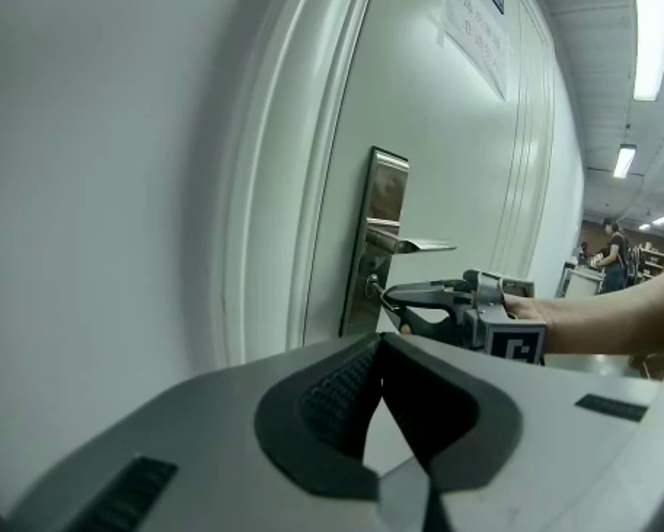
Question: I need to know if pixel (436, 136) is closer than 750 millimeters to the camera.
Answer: yes

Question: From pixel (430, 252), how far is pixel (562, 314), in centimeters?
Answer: It's about 26.5 centimeters.

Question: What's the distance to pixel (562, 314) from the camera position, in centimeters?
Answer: Around 16.0 centimeters.

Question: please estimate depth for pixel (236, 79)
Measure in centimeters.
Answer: That's 16.9 centimeters.

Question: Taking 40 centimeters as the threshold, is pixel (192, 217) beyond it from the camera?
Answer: no

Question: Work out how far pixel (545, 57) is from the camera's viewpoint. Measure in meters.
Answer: 0.410 meters from the camera.

